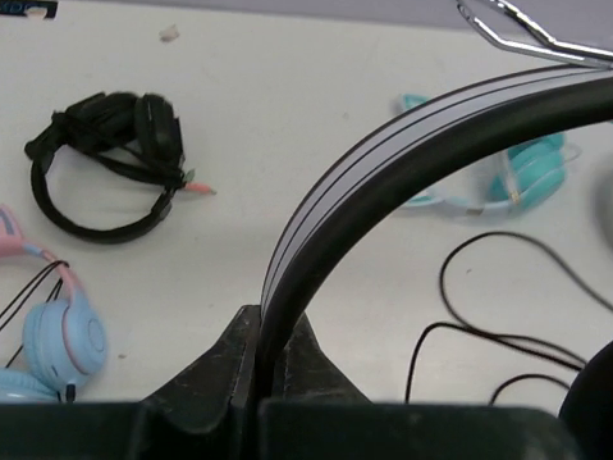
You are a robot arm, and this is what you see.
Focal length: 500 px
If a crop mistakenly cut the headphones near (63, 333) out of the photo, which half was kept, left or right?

right

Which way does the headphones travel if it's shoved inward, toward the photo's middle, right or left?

right

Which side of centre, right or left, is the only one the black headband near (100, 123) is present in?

left

